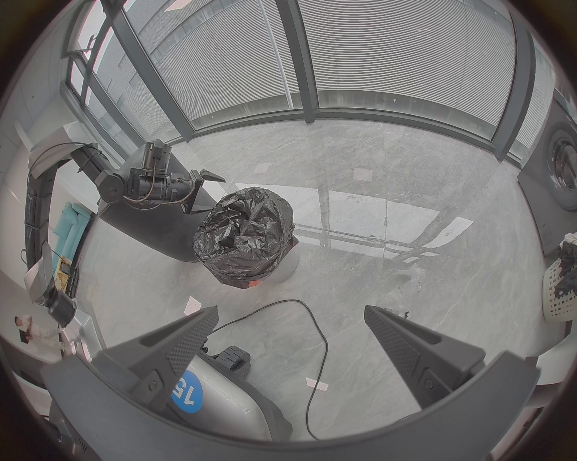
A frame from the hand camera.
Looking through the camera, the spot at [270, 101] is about 41.2 in away.
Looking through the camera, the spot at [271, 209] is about 12.3 in away.
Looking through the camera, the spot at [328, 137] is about 33.6 in away.
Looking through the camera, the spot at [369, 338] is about 14.5 in away.
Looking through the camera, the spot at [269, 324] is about 18.0 in away.
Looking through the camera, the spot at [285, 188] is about 28.5 in away.
